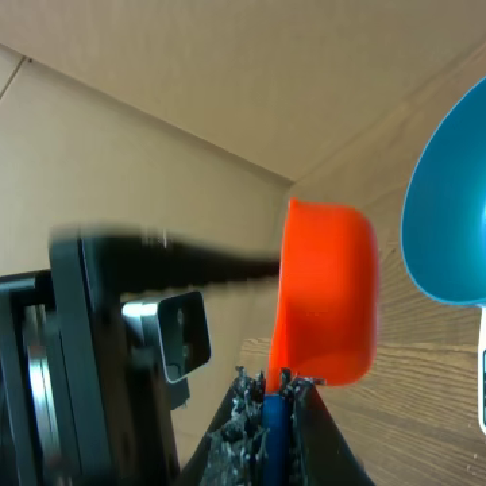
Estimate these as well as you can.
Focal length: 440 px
In which horizontal direction must the orange-red scoop at (x=324, y=335) be translated to be centred in the frame?
Answer:
Left.
Quick check: is the orange-red scoop at (x=324, y=335) too wide for fingers that open to 1 centimetre? Answer yes or no.
Answer:
Yes.
